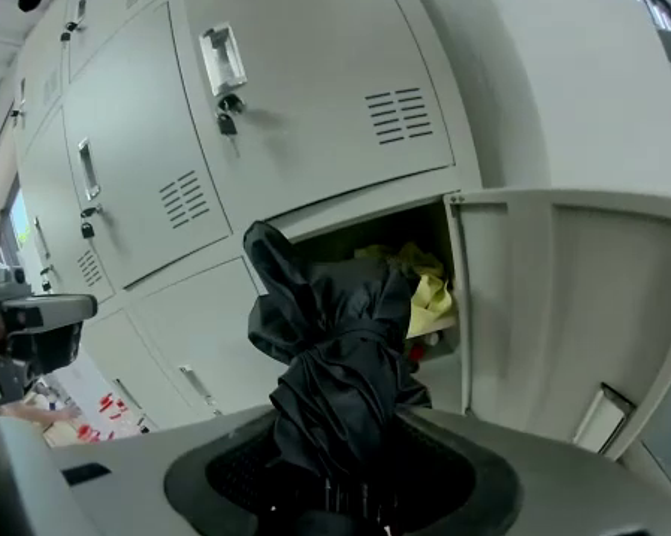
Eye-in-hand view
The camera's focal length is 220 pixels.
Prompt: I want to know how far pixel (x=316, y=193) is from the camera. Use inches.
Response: about 10.0 inches

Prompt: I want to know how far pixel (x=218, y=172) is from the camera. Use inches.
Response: about 10.2 inches

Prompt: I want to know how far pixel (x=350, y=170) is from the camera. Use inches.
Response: about 9.8 inches

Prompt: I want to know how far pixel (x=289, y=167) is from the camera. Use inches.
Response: about 9.8 inches

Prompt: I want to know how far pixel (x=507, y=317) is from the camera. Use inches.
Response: about 8.7 inches

